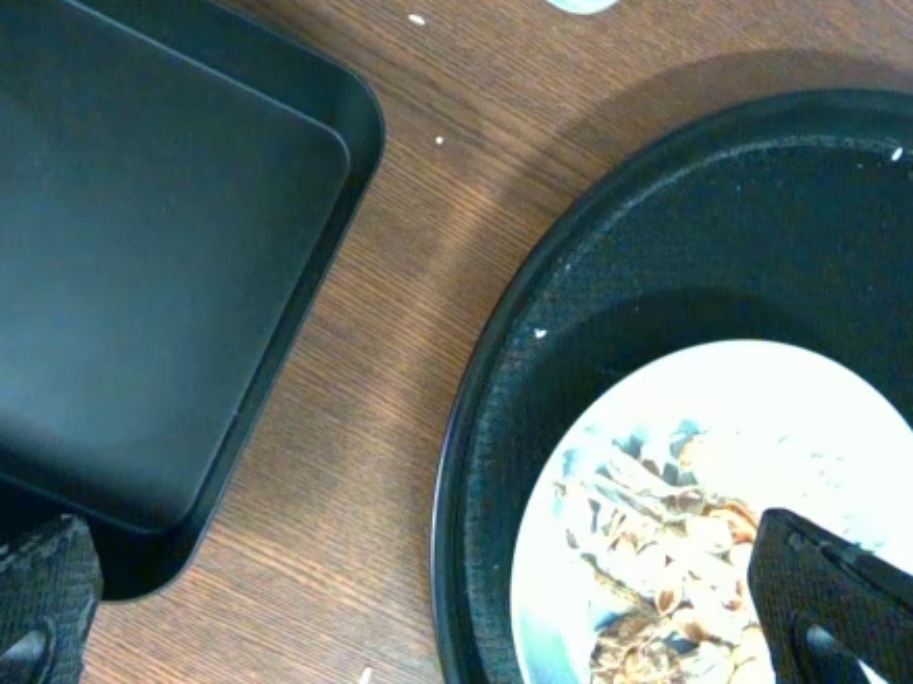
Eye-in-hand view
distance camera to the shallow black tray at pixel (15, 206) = 24.3 cm
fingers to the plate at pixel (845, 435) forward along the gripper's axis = 15.9 cm
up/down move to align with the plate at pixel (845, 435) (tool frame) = Down: 9.8 cm
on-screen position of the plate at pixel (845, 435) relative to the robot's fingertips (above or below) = Above
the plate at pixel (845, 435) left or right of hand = Right
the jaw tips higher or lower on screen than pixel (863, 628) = Higher
